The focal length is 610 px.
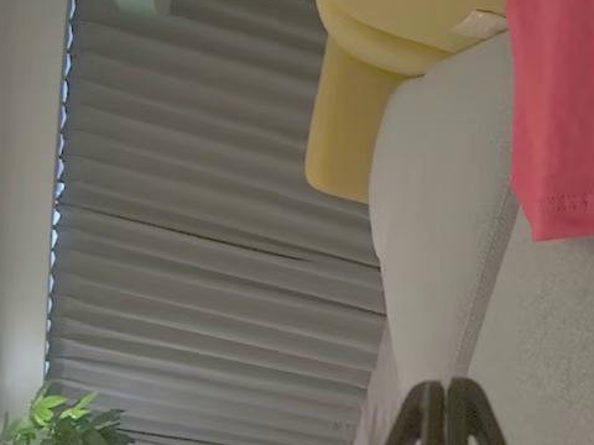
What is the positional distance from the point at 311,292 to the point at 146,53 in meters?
1.63

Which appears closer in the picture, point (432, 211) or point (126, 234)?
point (432, 211)

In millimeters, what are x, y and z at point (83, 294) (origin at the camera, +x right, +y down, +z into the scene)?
(-1320, 478, 4194)

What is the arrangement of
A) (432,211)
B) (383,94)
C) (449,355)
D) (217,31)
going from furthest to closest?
1. (217,31)
2. (383,94)
3. (432,211)
4. (449,355)

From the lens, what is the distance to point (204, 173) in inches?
157.09

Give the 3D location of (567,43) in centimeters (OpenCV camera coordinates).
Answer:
(9.9, -6.7, 22.6)

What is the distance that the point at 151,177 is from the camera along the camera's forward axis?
4.02 meters

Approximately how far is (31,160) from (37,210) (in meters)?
0.29

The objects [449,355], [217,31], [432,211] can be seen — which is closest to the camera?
[449,355]

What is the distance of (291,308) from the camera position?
408.5cm

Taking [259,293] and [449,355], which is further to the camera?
[259,293]

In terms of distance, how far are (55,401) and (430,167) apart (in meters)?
3.32

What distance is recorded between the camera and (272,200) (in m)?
3.98

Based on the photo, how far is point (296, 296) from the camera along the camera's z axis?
4073mm

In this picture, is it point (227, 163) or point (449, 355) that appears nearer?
point (449, 355)

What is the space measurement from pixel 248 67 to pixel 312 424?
7.631 ft

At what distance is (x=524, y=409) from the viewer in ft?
0.93

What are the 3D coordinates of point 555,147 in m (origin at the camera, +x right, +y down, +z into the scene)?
(0.100, -0.031, 0.234)

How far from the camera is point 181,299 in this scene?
4140mm

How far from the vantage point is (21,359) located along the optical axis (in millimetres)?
4242

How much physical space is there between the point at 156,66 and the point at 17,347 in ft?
6.45

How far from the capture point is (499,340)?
361 mm

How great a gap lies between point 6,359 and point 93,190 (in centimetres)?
124.8
